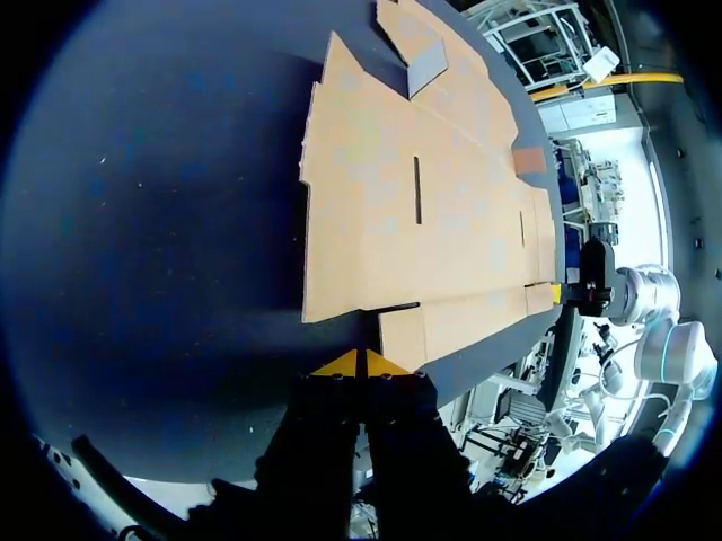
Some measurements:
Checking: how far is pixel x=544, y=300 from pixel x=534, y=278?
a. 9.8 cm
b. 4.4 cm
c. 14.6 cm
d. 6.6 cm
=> b
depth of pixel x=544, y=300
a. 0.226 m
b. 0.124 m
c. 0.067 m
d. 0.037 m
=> a
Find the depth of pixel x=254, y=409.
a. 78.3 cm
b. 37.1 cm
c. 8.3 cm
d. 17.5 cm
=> c
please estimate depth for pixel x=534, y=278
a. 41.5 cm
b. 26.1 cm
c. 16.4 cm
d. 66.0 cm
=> b
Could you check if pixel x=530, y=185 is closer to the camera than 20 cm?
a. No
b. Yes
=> a
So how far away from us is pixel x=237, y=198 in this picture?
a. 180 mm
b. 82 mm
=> b
